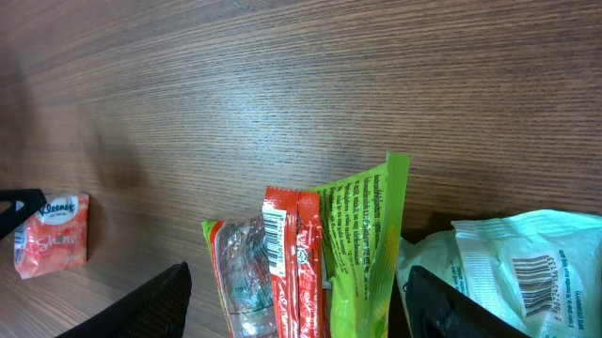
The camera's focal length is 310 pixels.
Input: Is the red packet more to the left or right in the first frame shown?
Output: Left
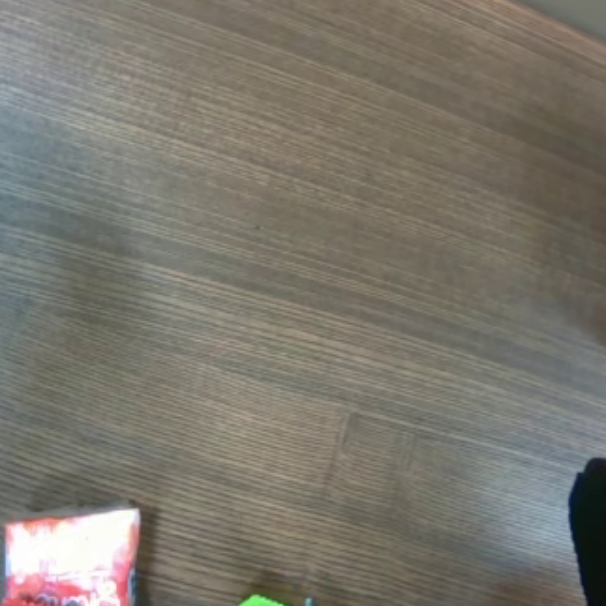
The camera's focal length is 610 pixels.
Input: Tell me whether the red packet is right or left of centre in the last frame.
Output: Left
